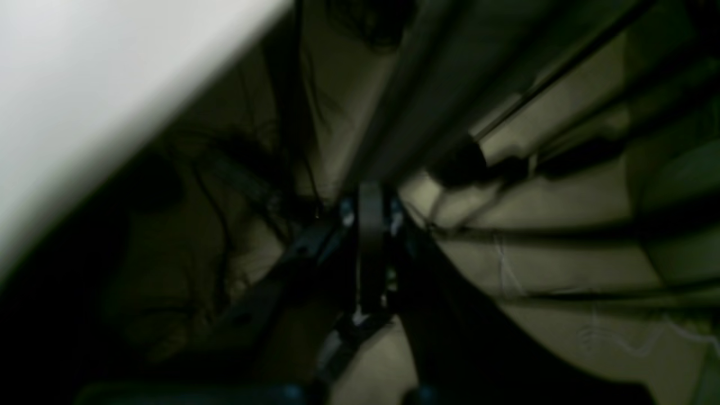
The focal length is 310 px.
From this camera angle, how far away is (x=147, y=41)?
0.112 m

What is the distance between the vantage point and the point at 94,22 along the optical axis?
106 mm

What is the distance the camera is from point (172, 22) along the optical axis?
0.115 m

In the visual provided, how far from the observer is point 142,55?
112mm

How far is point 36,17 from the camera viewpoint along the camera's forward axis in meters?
0.100
